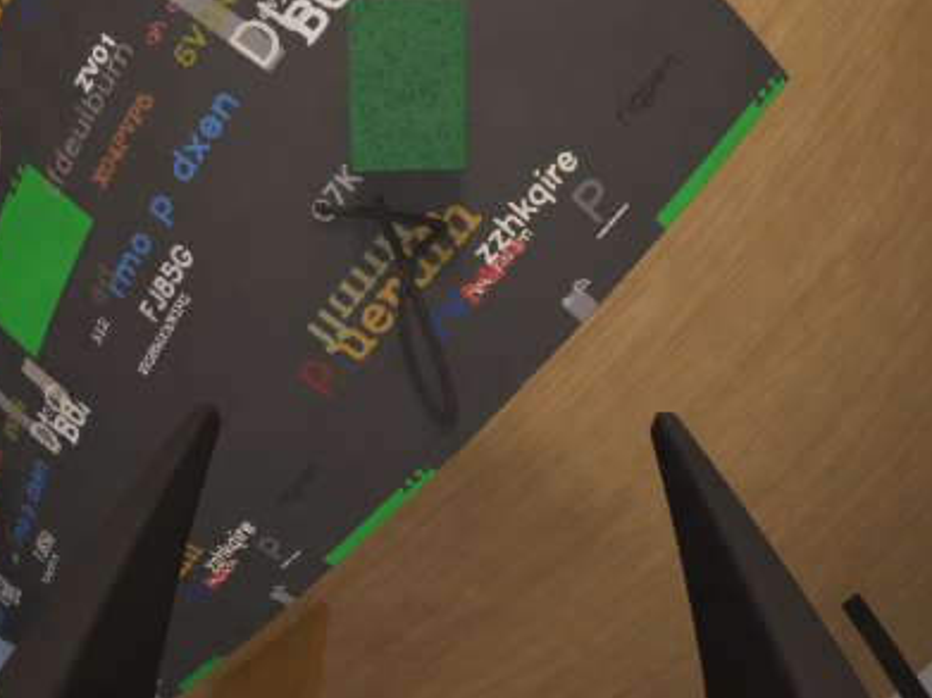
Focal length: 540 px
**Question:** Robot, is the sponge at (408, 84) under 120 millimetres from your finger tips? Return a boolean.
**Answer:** false

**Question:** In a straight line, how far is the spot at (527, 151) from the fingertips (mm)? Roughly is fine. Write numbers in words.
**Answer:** two hundred forty-three millimetres

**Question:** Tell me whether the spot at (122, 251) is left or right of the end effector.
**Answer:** left

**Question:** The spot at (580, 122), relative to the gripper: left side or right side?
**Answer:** right

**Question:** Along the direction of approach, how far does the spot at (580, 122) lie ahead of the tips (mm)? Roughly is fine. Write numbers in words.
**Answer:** two hundred forty-two millimetres

